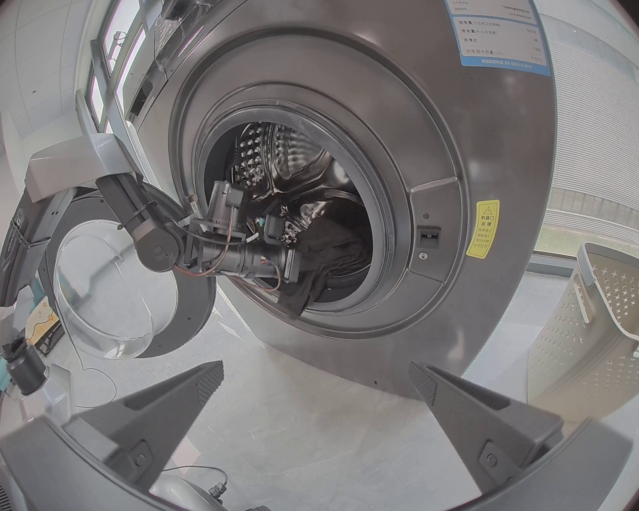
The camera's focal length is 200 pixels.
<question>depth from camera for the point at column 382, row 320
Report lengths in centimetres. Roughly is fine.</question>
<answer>27 centimetres from the camera.</answer>
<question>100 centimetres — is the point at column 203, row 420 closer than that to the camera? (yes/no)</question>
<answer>yes</answer>
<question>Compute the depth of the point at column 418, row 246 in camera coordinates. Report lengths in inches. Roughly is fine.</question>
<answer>It's about 7 inches away.</answer>
